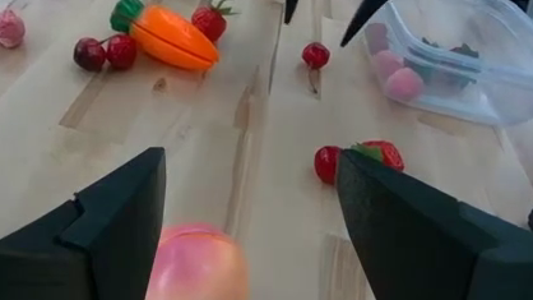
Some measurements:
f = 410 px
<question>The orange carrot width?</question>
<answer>It's about 42 millimeters across.</answer>
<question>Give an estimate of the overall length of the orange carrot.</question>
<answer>Looks like 96 millimeters.</answer>
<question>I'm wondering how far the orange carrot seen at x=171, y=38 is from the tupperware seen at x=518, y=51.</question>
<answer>I'd say 372 millimeters.</answer>
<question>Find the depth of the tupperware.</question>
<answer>That's 435 millimeters.</answer>
